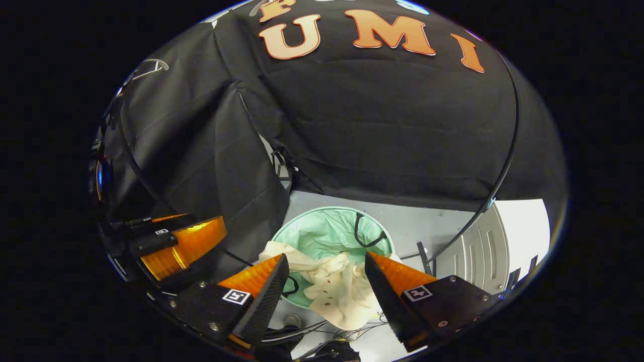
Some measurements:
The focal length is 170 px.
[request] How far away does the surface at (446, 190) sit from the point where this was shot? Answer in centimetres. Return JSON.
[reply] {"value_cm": 83.2}
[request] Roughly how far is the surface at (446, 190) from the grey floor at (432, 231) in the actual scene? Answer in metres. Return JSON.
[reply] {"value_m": 0.341}
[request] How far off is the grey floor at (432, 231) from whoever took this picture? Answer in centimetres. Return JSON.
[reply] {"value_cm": 89.5}
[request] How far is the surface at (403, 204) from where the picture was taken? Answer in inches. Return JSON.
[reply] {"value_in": 40.3}
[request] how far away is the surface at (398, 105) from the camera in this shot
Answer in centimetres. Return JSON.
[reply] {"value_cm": 57.0}
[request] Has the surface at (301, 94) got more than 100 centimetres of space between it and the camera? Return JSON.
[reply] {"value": false}
